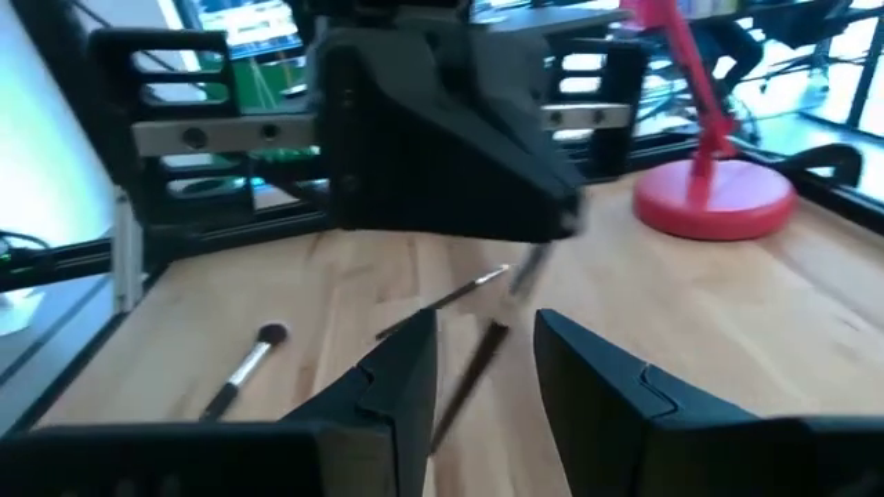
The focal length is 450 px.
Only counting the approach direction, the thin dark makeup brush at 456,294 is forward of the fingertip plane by 277 mm.
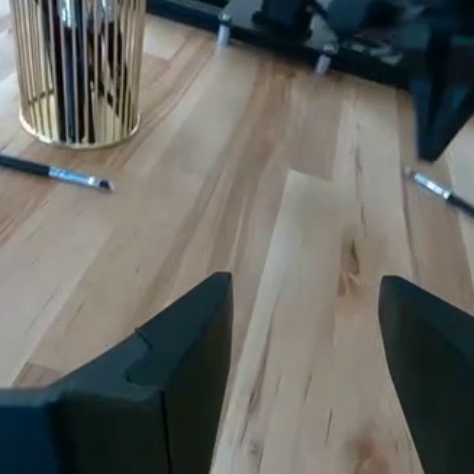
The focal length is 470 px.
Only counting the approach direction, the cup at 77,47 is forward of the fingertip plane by 196 mm.
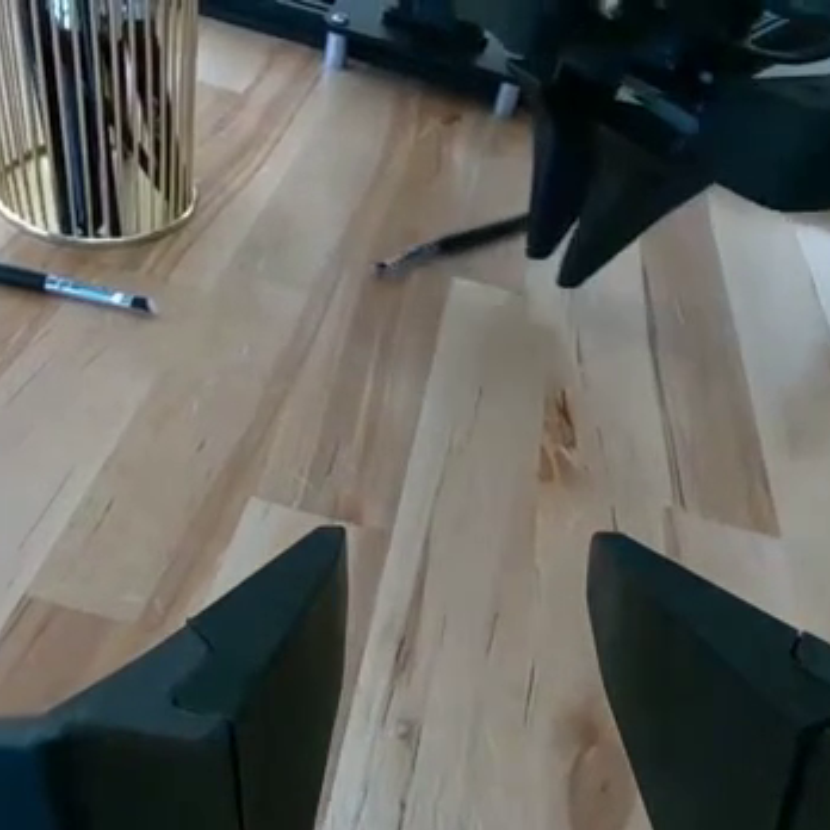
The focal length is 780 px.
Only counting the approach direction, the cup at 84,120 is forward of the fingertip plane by 198 mm.
